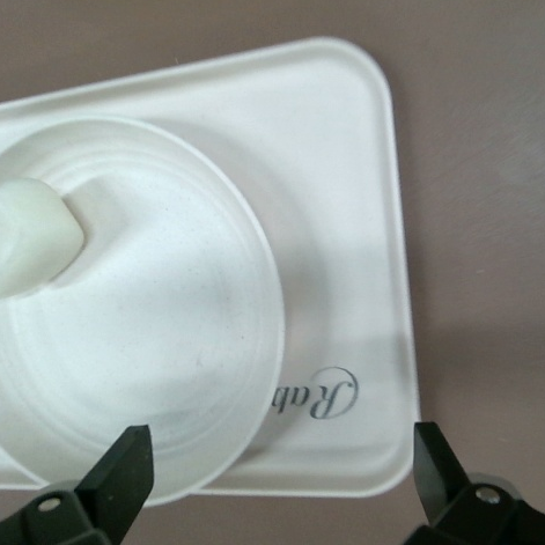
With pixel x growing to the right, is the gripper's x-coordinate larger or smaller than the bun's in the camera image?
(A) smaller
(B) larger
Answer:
B
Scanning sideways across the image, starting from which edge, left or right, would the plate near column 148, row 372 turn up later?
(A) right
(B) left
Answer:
A
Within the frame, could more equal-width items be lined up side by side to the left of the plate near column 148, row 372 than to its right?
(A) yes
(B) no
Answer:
B
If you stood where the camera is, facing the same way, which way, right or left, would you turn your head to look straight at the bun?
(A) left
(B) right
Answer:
A
